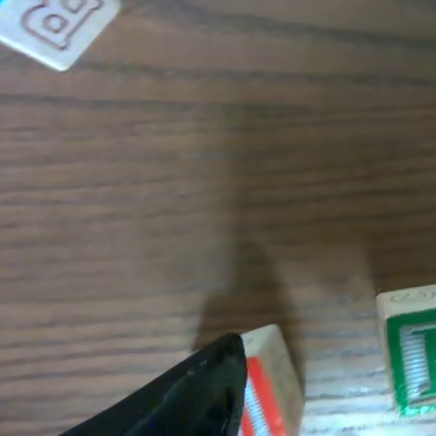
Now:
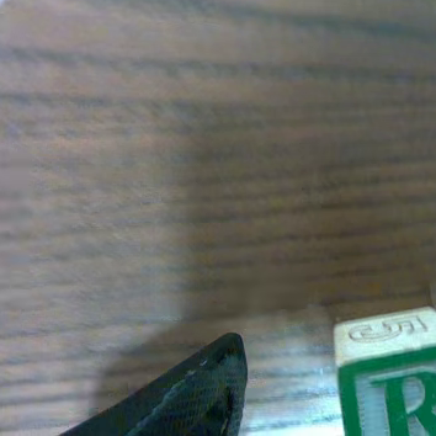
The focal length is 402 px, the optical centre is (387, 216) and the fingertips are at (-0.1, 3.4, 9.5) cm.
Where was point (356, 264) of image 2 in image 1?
[393, 243]
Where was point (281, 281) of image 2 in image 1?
[328, 256]
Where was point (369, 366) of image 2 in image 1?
[409, 320]
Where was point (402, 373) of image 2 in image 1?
out of view
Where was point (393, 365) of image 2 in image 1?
[430, 319]
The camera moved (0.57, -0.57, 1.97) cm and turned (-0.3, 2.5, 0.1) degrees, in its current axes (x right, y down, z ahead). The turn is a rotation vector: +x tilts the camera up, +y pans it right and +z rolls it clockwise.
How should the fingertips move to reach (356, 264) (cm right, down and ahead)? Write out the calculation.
Match in image 1: (393, 243)
Lens distortion: small
With the camera's turn undone = (393, 243) rotated by (0.3, -2.5, -0.1) degrees = (376, 241)
Shift in y = 241 - 264 = -23 px
Pixels from centre = 241 - 216 = 25 px
Depth = (focal length * move down - pixels from centre * move ahead) / shift = (402 * (-0.57) - 25 * 1.97) / (-23) = (-229.14 - 49.25) / (-23) = -278.39 / (-23) = 12.1 cm
Right of the camera = (x - centre x) * depth / focal length = (356 - 387) * 12.1 / 402 = -0.9 cm
Down from the camera = (y - centre y) * depth / focal length = (264 - 216) * 12.1 / 402 = 1.4 cm
Offset = (right, down, depth) - fingertips = (-0.9, 1.4, 12.1) - (-0.1, 3.4, 9.5) = (-0.8, -2.0, 2.6) cm
Between the fingers? no
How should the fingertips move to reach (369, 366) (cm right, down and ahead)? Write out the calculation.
Match in image 1: (409, 320)
Lens distortion: small
With the camera's turn undone = (409, 320) rotated by (0.3, -2.5, -0.1) degrees = (392, 318)
Shift in y = 318 - 366 = -48 px
Pixels from centre = 318 - 216 = 102 px
Depth = (focal length * move down - pixels from centre * move ahead) / shift = (402 * (-0.57) - 102 * 1.97) / (-48) = (-229.14 - 200.94) / (-48) = -430.08 / (-48) = 9.0 cm
Right of the camera = (x - centre x) * depth / focal length = (369 - 387) * 9.0 / 402 = -0.4 cm
Down from the camera = (y - centre y) * depth / focal length = (366 - 216) * 9.0 / 402 = 3.4 cm
Offset = (right, down, depth) - fingertips = (-0.4, 3.4, 9.0) - (-0.1, 3.4, 9.5) = (-0.3, 0.0, -0.5) cm
Between the fingers? yes
